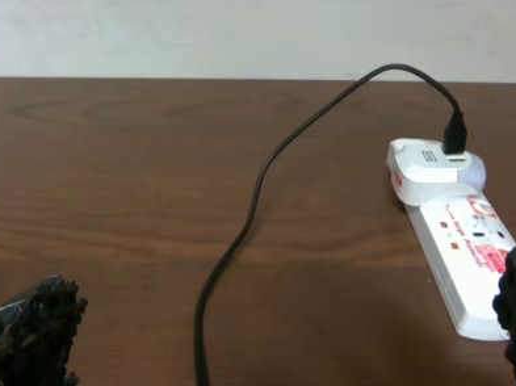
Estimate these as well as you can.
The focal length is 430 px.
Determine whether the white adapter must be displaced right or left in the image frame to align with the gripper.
Left
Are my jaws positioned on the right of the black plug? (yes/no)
No
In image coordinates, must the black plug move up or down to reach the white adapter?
Down
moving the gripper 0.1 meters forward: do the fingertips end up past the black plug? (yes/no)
No
